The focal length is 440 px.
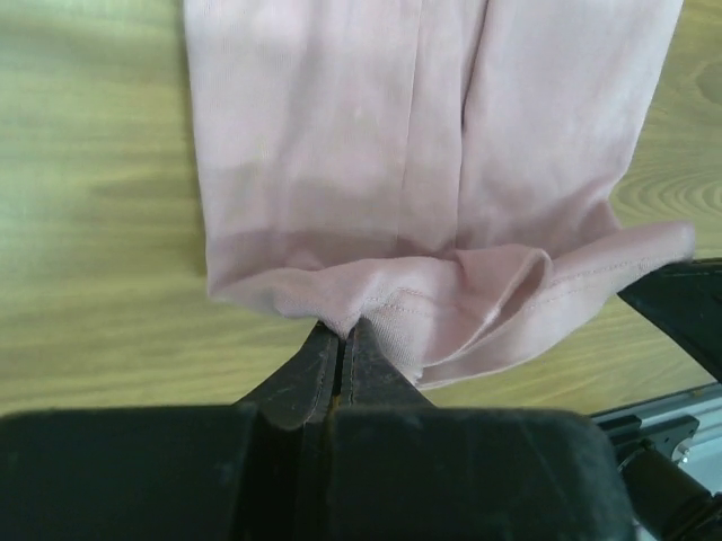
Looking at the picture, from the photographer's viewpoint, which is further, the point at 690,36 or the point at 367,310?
the point at 690,36

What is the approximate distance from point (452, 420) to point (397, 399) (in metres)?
0.047

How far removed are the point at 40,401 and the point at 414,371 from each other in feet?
0.500

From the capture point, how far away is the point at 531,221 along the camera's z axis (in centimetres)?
23.8

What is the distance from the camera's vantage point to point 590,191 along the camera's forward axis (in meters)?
0.246

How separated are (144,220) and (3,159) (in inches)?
1.76

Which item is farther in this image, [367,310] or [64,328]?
[64,328]

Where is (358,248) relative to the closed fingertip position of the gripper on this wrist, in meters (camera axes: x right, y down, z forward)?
(0.003, -0.029, 0.049)

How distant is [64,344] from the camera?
0.566ft

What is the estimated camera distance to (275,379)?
9.0 cm

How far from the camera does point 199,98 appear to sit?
15.4 centimetres

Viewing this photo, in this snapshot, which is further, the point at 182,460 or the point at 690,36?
the point at 690,36

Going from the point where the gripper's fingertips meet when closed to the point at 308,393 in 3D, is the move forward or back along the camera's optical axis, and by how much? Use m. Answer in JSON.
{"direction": "back", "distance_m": 0.067}

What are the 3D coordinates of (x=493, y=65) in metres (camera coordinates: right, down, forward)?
(0.057, -0.093, 0.193)

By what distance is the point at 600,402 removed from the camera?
365mm

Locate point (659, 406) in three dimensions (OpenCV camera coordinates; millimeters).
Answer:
(278, 122, 411)

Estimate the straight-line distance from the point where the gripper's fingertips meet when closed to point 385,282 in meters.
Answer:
0.020

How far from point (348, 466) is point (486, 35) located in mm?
202

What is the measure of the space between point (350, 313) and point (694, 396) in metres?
0.457

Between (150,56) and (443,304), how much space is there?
5.30 inches

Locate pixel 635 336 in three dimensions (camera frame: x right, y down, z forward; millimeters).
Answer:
(213, 47, 343)

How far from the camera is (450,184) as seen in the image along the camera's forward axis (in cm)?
20.4

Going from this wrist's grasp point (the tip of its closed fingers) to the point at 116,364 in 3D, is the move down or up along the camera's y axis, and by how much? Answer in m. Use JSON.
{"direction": "down", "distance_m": 0.021}

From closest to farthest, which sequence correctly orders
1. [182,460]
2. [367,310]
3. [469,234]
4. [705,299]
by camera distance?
[182,460]
[367,310]
[705,299]
[469,234]

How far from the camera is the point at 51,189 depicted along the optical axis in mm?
150

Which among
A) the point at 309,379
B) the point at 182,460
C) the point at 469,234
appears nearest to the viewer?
the point at 182,460

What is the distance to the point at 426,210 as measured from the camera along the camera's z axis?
0.672 ft
